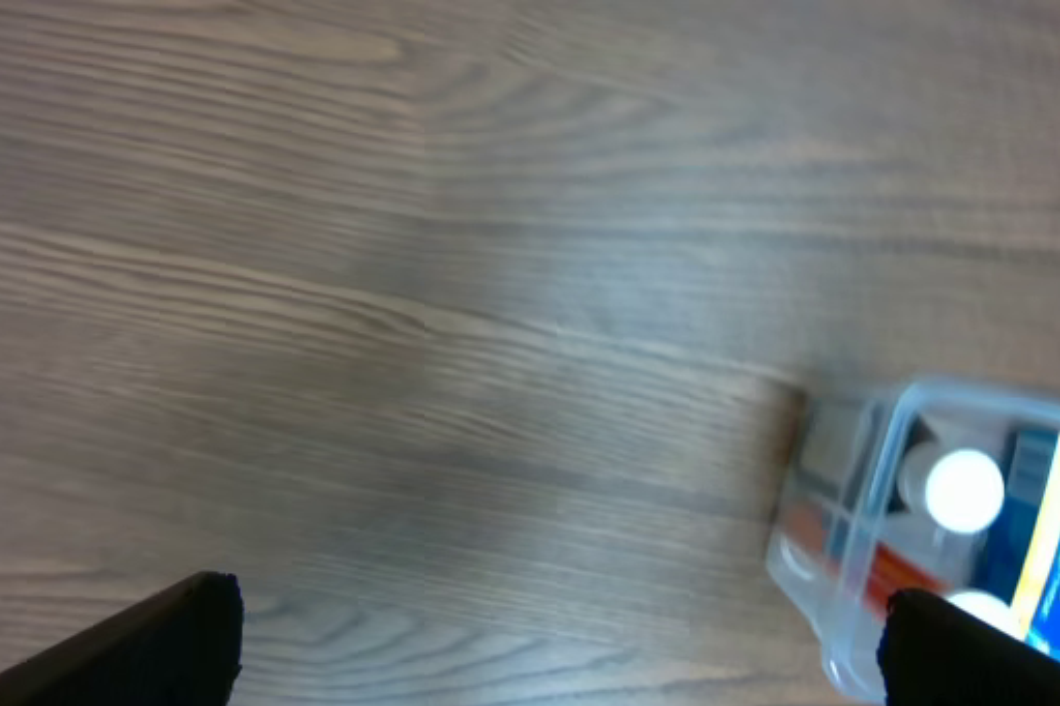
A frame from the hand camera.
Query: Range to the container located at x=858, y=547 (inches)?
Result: About 10.1 in
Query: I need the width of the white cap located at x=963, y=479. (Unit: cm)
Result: About 2.9 cm
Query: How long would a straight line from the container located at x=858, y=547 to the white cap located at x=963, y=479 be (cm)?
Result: About 4.5 cm
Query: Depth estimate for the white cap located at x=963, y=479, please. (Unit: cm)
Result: About 24.1 cm
